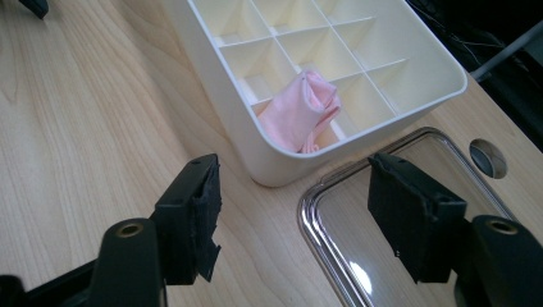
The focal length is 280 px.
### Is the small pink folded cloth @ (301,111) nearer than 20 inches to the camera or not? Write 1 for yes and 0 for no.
1

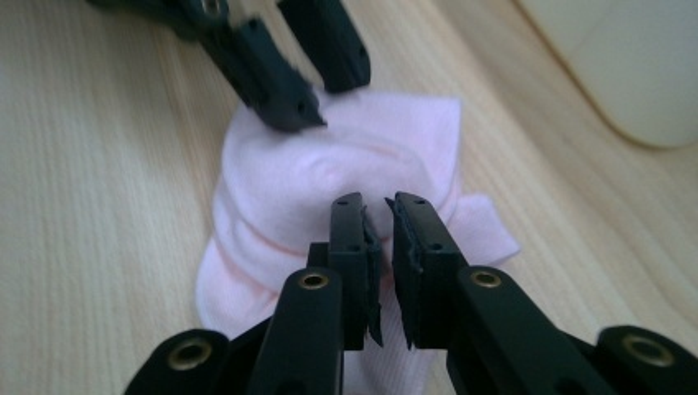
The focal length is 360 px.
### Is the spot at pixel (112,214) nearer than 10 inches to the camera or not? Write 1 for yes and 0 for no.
1

